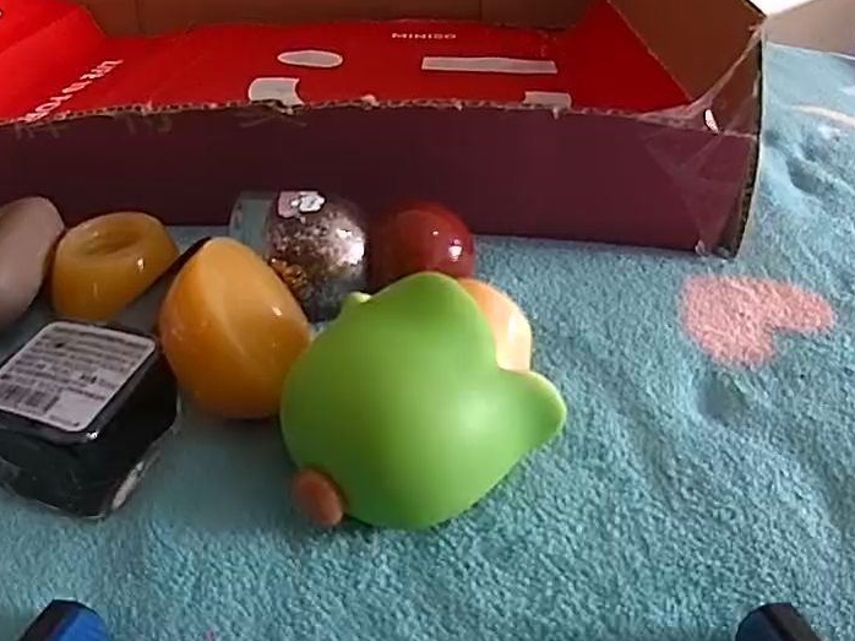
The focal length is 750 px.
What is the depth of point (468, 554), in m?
0.12
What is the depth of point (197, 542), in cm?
12.5
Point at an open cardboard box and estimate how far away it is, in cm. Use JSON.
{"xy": [249, 162], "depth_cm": 18.9}
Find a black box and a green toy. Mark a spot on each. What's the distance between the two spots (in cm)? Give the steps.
Black box: pixel (74, 401), depth ≈ 12.5 cm
Green toy: pixel (414, 401), depth ≈ 11.5 cm
Offset across the image ≈ 6.2 cm
Depth offset = 12.5 − 11.5 = 1.0 cm
Total distance = √(offset across the image² + depth offset²) = √(6.2² + 1.0²) = 6.3 cm
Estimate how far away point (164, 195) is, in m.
0.20
